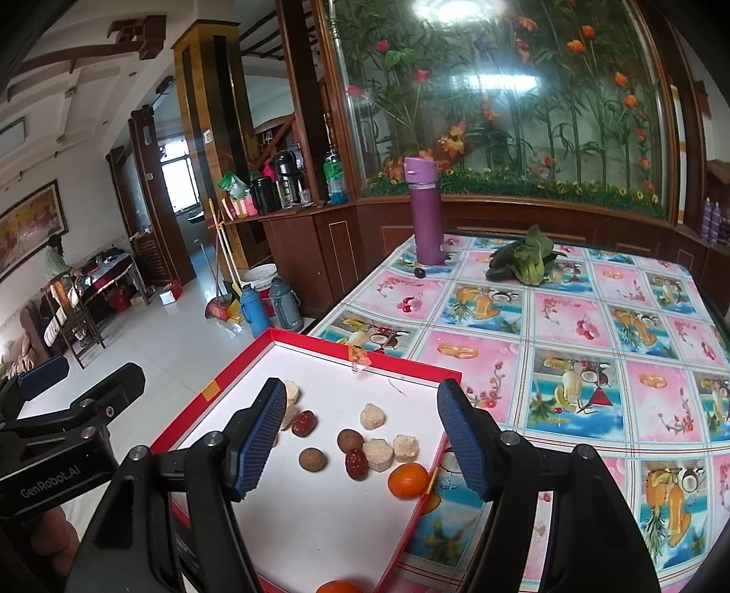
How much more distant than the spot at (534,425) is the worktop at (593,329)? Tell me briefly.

About 0.084m.

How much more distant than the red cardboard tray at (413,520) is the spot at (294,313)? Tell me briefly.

About 1.568m.

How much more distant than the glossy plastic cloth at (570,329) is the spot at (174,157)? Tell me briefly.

About 3.514m.

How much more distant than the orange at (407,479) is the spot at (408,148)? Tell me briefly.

About 1.063m.

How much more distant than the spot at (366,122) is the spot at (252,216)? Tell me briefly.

About 0.408m.

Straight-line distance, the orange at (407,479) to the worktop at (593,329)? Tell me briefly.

~0.344m

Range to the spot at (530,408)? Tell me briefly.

Depth: 0.242m.

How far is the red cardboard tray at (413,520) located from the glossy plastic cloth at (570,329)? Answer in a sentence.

I'd say 0.333m.

